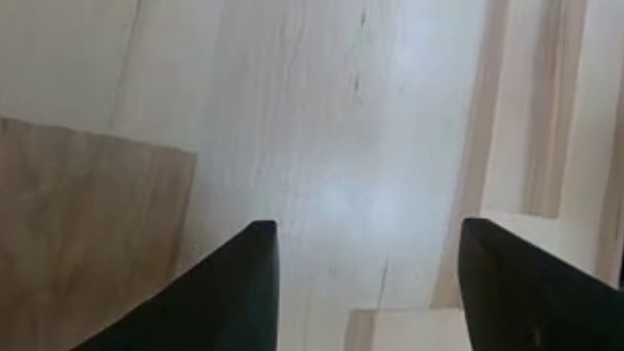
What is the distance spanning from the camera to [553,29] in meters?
0.190

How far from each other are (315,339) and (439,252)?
42mm

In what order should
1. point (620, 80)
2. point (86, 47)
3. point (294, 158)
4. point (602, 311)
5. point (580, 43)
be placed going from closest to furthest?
point (602, 311) → point (86, 47) → point (294, 158) → point (580, 43) → point (620, 80)

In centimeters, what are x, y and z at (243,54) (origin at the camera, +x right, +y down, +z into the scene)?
(-1.2, -2.1, 11.5)

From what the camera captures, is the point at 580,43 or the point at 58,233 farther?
the point at 580,43

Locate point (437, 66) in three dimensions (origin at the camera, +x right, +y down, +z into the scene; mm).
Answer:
(29, -26, 153)

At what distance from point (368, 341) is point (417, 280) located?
0.065 feet

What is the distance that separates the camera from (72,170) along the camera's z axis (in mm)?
96

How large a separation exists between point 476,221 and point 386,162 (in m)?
0.037

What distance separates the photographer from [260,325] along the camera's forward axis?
0.085 metres

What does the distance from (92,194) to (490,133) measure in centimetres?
10.8

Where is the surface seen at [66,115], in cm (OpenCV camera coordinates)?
(-3.5, -0.9, 9.4)

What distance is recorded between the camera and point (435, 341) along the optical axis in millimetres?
162

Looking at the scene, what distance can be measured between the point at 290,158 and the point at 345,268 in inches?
1.12

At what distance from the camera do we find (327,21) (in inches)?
5.03

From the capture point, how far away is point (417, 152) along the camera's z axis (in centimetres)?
15.1

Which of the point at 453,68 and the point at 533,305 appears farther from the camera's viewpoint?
the point at 453,68

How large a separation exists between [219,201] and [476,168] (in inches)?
3.13

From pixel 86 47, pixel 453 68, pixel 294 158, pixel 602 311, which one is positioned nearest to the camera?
pixel 602 311

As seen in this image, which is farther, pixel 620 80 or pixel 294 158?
pixel 620 80

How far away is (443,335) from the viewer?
6.48 inches

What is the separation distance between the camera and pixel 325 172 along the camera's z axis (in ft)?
0.430

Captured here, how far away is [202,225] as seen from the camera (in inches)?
4.42
